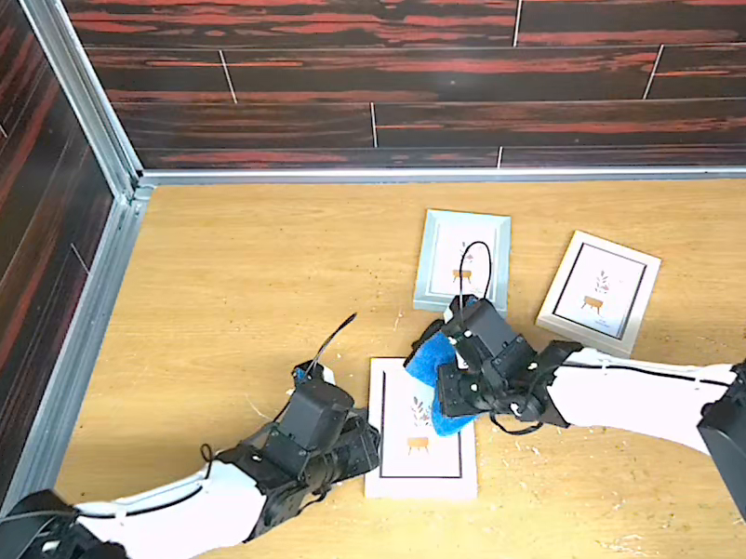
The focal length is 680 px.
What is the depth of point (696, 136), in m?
1.203
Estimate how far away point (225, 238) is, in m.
1.156
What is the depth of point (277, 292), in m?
1.079
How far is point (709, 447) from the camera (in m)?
0.495
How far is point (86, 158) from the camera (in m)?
1.145
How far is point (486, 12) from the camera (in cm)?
98.9
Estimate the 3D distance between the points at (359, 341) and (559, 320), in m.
0.300
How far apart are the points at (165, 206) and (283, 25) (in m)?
0.415
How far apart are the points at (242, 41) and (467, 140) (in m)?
0.416
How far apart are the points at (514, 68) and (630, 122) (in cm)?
24.3
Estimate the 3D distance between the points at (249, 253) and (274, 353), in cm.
20.5
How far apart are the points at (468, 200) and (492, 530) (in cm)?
56.0
